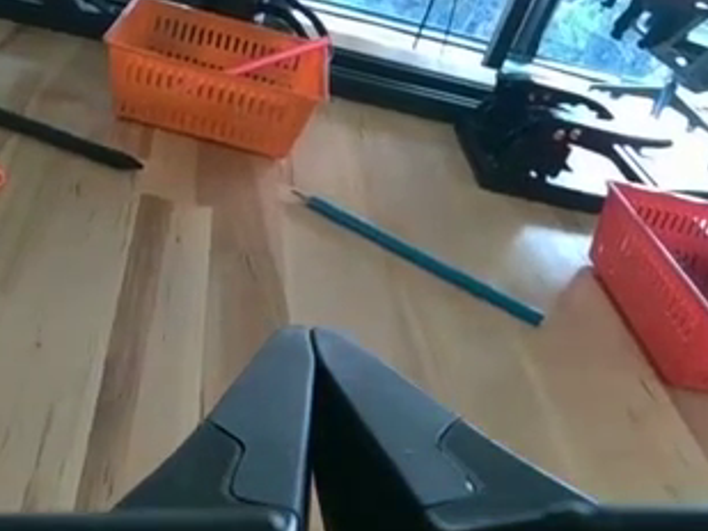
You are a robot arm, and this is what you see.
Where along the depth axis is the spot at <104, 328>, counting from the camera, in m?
Approximately 0.331m.

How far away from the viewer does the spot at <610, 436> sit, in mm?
Roughly 397mm from the viewpoint.

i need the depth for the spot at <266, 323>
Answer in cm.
It's roughly 37.4cm from the lens.

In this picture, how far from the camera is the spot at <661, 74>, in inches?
Roughly 140.2in from the viewpoint.

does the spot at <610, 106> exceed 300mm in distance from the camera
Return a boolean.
True

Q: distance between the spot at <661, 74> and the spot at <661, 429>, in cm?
Estimated: 350.4cm.

